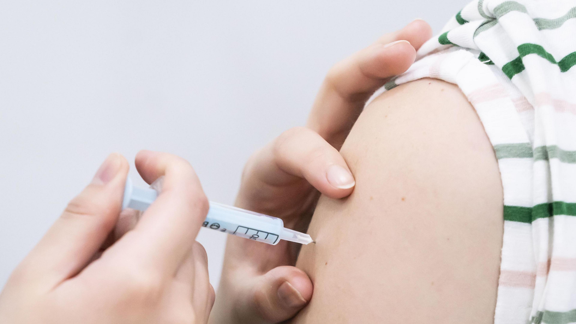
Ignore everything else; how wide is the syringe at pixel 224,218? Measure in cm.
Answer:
Roughly 1.3 cm.
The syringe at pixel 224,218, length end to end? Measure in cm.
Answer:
Probably 9.5 cm.
